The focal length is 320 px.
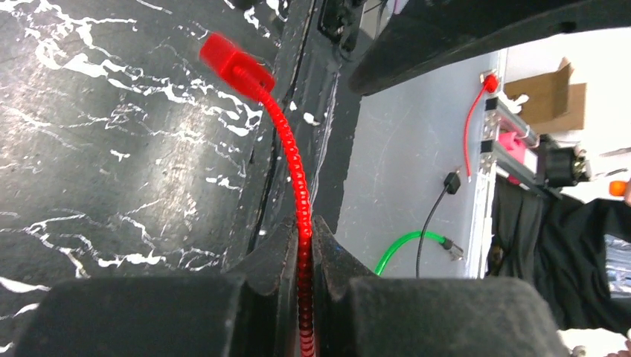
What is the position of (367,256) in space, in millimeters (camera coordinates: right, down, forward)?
(90, 116, 501)

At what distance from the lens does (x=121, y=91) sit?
30.8cm

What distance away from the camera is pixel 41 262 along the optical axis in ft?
0.878

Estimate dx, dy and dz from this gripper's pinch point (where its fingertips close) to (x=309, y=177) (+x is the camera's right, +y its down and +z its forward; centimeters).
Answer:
(0.2, -2.3, 29.1)

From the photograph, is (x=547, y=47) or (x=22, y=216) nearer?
(x=22, y=216)

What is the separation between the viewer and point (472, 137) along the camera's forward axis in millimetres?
716

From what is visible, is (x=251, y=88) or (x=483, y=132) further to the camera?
(x=483, y=132)

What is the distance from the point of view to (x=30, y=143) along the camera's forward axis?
266 mm

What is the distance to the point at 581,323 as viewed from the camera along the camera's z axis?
897 mm

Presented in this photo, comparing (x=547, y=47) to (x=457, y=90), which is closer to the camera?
(x=457, y=90)

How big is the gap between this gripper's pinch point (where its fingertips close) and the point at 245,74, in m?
0.078

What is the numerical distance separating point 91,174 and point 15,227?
0.067m

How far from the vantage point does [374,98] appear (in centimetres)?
52.5

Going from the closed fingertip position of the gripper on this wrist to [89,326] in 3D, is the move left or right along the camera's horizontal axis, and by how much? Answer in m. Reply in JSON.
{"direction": "left", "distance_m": 0.019}

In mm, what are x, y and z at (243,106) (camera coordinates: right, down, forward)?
(-79, -90, 385)

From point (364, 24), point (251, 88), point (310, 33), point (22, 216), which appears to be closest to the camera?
point (251, 88)

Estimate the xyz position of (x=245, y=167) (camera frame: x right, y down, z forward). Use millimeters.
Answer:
(-76, -16, 383)

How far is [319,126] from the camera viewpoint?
1.495 ft

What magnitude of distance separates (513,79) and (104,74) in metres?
2.604

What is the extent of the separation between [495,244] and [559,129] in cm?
128.6

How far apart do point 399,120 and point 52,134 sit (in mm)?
480

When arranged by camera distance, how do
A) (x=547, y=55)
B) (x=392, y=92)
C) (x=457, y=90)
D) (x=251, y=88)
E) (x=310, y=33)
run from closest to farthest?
(x=251, y=88), (x=310, y=33), (x=392, y=92), (x=457, y=90), (x=547, y=55)

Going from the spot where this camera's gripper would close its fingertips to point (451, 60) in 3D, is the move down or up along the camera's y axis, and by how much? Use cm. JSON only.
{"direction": "up", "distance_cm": 6.7}

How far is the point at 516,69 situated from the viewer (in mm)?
2215

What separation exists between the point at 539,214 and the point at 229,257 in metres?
0.958

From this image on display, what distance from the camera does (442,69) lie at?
0.651m

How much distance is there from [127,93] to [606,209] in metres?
1.171
